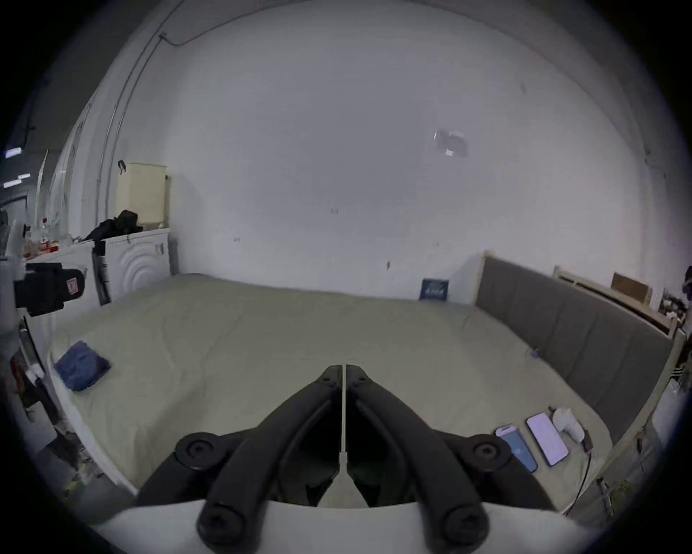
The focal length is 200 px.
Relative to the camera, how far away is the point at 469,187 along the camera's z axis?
1023 mm

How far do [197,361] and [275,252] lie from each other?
849 mm

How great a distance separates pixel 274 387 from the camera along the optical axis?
0.433 meters

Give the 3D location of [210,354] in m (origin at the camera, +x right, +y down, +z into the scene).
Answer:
(-0.401, 0.227, 0.494)

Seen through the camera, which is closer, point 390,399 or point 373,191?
point 390,399

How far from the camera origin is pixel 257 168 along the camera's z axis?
1.082 meters

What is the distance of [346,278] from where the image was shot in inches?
47.59

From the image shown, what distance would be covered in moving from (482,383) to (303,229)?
1.120 meters

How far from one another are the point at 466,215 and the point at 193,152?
6.412 ft

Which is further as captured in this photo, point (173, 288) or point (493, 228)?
point (493, 228)

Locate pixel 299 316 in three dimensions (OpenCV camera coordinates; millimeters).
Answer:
(-195, 162, 837)

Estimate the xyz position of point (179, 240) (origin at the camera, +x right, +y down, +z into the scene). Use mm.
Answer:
(-1302, -293, 1242)

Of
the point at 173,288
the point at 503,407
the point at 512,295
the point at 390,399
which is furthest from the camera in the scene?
the point at 173,288

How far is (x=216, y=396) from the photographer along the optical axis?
0.358 metres

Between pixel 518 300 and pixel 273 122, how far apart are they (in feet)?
5.413

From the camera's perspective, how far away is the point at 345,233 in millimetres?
1152

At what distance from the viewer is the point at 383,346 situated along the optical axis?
65.6 centimetres

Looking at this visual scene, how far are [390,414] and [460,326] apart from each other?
0.902m

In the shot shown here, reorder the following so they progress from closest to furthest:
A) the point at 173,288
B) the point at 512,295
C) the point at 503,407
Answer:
the point at 503,407
the point at 512,295
the point at 173,288

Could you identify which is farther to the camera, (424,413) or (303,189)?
(303,189)

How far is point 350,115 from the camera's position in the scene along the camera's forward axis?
967mm

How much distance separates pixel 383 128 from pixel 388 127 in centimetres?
2.9

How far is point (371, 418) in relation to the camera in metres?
0.064
